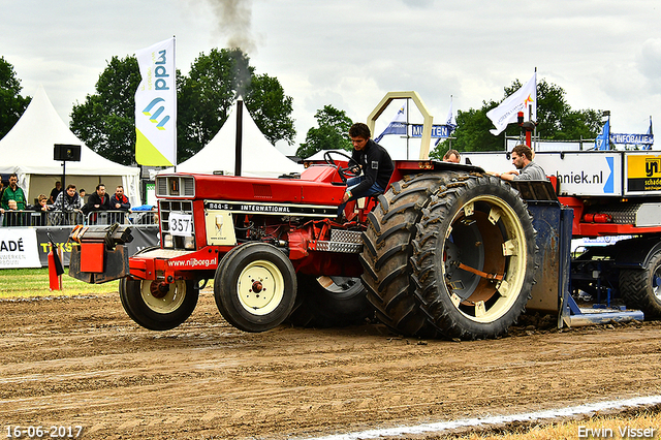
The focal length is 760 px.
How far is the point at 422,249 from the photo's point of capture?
6.56 metres

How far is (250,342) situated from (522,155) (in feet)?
12.3

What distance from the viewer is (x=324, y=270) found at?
734 centimetres

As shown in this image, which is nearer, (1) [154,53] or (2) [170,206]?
(2) [170,206]

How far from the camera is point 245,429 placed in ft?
13.5

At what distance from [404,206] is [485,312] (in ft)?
4.67

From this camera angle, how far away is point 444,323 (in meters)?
6.72

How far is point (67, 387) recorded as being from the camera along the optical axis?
5066 mm

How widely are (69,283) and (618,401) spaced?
418 inches

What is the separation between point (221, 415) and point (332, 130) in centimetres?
6600

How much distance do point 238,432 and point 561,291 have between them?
4467 mm

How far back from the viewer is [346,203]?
7.44m

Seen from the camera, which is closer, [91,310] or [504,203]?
[504,203]

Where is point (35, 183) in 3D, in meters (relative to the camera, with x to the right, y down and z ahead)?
(-10.24, -1.27, 26.31)

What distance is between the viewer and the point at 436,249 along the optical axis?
6.60 meters

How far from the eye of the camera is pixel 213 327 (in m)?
7.95

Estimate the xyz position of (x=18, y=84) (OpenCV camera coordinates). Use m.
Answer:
(-27.76, -12.07, 67.31)

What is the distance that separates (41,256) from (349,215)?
32.6 ft

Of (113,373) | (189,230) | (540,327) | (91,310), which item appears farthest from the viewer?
(91,310)

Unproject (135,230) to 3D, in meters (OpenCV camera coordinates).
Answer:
(-3.98, 0.22, 15.48)

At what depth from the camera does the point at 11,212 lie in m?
15.6

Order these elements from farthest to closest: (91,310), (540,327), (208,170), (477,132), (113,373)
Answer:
(477,132) > (208,170) > (91,310) > (540,327) > (113,373)

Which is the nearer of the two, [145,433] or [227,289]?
[145,433]
